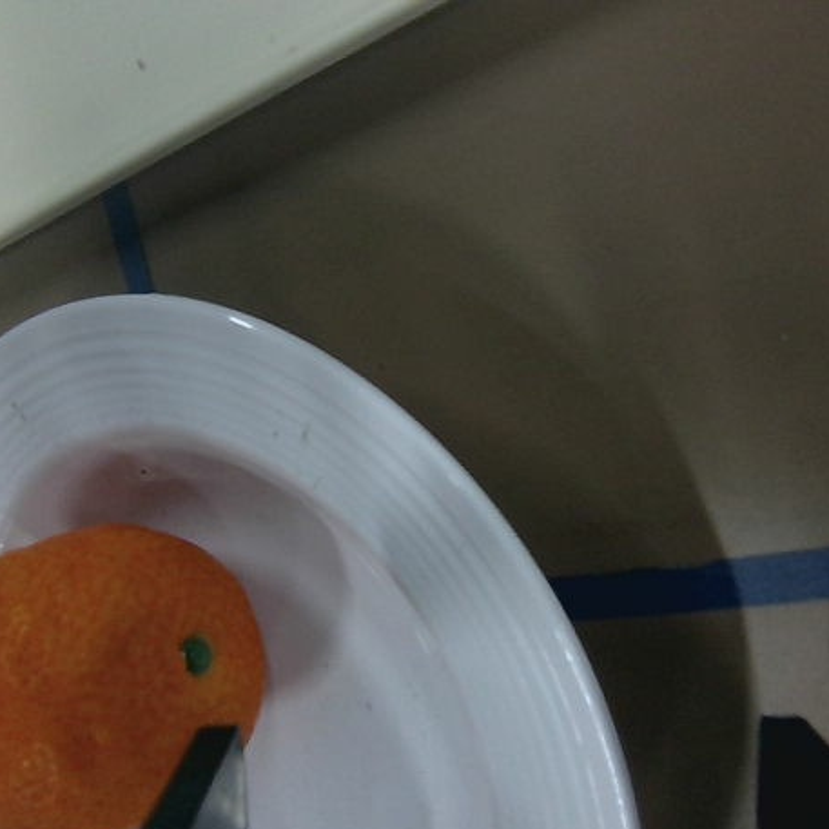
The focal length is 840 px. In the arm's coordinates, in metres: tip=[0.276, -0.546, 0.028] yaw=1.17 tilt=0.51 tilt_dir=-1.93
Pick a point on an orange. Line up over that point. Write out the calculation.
Orange: at (100, 643)
Spot straight below the gripper: (502, 732)
Error right in the picture ≈ -0.077 m
Error up in the picture ≈ 0.015 m
Picture right, in the arm's axes = (cos(yaw), sin(yaw)) = (cos(1.17), sin(1.17)) = (0.390, 0.921)
Picture up, in the arm's axes = (-sin(yaw), cos(yaw)) = (-0.921, 0.390)
Move = error right × picture right + error up × picture up = -0.077 × (0.390, 0.921) + 0.015 × (-0.921, 0.390) = (-0.044, -0.065) m
New position = tip + move = (0.276, -0.546) + (-0.044, -0.065) = (0.232, -0.611) m
Distance to move = √((-0.044)² + (-0.065)²) = 0.078 m
Lined up already (within 0.02 m)? 0.078 ≥ 0.02, so no
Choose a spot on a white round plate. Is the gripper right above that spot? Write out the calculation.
White round plate: at (436, 735)
Spot straight below the gripper: (502, 732)
Error right in the picture ≈ -0.027 m
Error up in the picture ≈ -0.016 m
Picture right, in the arm's axes = (cos(yaw), sin(yaw)) = (cos(1.17), sin(1.17)) = (0.390, 0.921)
Picture up, in the arm's axes = (-sin(yaw), cos(yaw)) = (-0.921, 0.390)
Move = error right × picture right + error up × picture up = -0.027 × (0.390, 0.921) + (-0.016) × (-0.921, 0.390) = (0.004, -0.031) m
New position = tip + move = (0.276, -0.546) + (0.004, -0.031) = (0.280, -0.577) m
Distance to move = √(0.004² + (-0.031)²) = 0.031 m
Lined up (within 0.02 m)? 0.031 ≥ 0.02, so no
